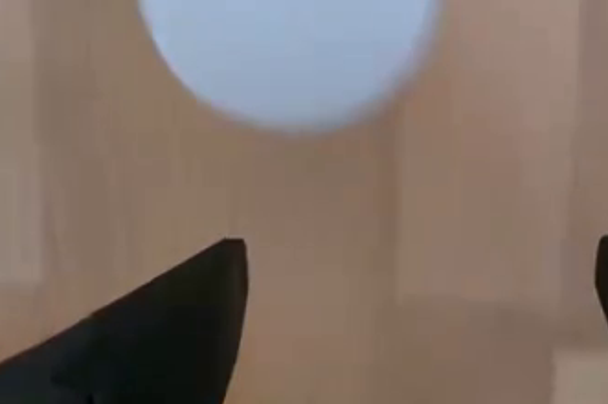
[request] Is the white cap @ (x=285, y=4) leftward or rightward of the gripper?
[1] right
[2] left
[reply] [2] left
